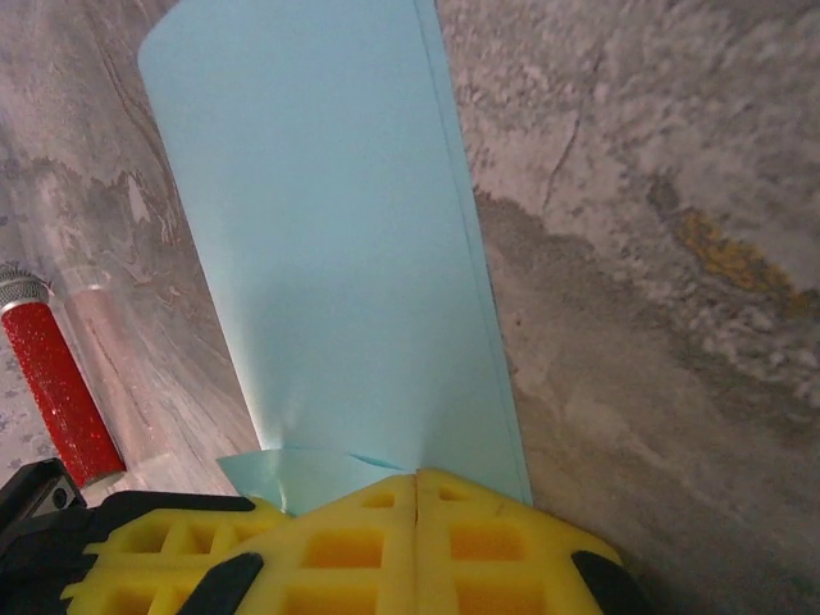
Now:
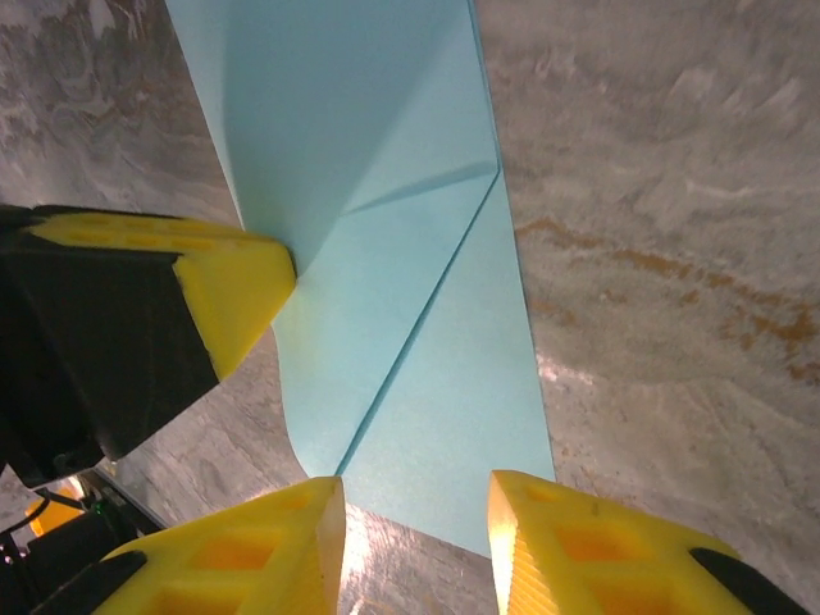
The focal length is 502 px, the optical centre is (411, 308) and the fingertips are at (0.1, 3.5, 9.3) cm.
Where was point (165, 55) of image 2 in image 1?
[193, 273]
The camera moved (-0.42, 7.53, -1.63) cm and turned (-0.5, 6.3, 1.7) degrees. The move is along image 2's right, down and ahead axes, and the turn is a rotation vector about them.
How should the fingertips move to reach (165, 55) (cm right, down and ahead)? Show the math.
Same point in image 1: (193, 273)
Lens distortion: small
Corrected for the turn = (193, 273) rotated by (0.5, -6.3, -1.7) degrees = (123, 274)
Parallax in y = 274 - 55 = 219 px
Pixels from centre = 274 - 308 = -34 px
Depth = (focal length * move down - pixels from centre * move ahead) / parallax = (502 * 7.53 - (-34) * (-1.63)) / 219 = (3780.06 - 55.42) / 219 = 3724.64 / 219 = 17.0 cm
Right of the camera = (x - centre x) * depth / focal length = (165 - 411) * 17.0 / 502 = -8.3 cm
Down from the camera = (y - centre y) * depth / focal length = (55 - 308) * 17.0 / 502 = -8.6 cm
Offset = (right, down, depth) - fingertips = (-8.3, -8.6, 17.0) - (0.1, 3.5, 9.3) = (-8.4, -12.1, 7.7) cm
Between the fingers? no
